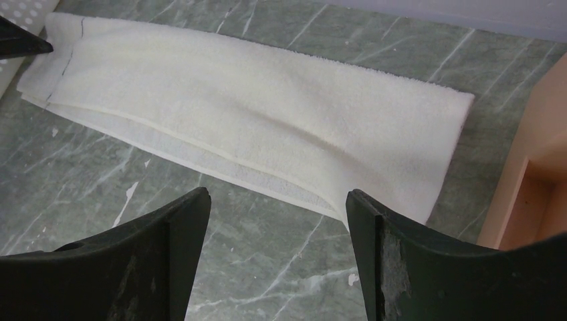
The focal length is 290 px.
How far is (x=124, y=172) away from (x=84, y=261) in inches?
12.85

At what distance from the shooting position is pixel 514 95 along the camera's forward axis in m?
0.241

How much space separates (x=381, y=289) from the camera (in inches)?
3.71

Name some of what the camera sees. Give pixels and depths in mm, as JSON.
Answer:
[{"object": "cream-white towel", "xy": [234, 100], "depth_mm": 321}]

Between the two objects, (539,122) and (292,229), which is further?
(292,229)

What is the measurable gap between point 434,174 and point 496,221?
58 mm

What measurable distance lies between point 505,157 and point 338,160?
0.439 feet

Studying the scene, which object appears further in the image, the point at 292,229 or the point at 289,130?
the point at 289,130

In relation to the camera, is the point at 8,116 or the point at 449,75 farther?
the point at 8,116

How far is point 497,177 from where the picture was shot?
0.752ft

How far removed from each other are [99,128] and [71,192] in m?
0.089

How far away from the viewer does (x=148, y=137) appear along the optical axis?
349mm

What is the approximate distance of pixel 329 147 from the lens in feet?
0.907

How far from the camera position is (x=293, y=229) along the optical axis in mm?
267

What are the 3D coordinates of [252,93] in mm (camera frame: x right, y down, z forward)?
(-39, -71, 315)

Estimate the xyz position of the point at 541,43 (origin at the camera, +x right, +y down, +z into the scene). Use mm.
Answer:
(216, -99, 245)

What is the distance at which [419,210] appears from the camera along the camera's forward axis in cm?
23.9

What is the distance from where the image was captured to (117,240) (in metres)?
0.080
